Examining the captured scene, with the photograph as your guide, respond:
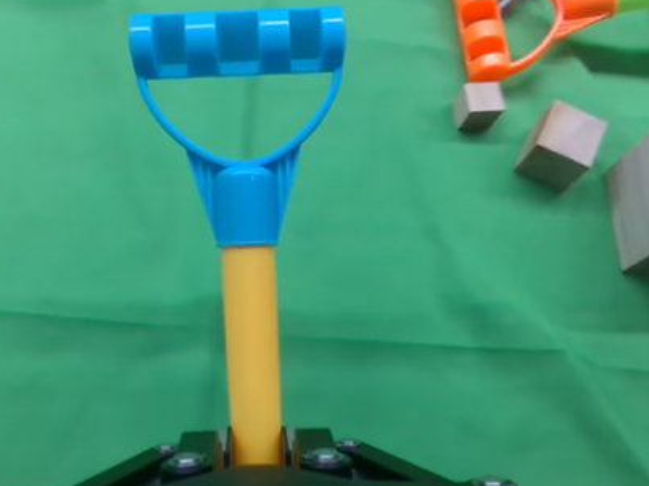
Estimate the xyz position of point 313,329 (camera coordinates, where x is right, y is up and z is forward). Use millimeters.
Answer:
(-6, -43, 361)

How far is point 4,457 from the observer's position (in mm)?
312

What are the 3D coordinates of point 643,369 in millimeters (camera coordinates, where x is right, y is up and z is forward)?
(161, -64, 384)

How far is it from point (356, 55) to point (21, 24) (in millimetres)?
191

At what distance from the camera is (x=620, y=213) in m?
0.41

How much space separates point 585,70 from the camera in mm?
448

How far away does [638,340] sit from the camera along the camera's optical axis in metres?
0.39

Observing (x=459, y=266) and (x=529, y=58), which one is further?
(x=529, y=58)

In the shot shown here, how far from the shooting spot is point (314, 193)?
390mm

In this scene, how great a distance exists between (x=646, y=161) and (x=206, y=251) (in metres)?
0.23

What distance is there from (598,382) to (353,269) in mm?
133

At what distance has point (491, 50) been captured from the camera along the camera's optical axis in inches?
16.70

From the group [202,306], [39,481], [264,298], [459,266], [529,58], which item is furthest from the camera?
[529,58]

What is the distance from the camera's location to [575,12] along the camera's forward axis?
0.43m

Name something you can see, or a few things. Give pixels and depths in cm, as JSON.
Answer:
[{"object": "orange handle", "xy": [498, 21], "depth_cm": 43.1}]

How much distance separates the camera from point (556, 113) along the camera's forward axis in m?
0.40

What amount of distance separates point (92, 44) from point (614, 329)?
32.0cm

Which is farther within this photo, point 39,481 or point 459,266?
point 459,266
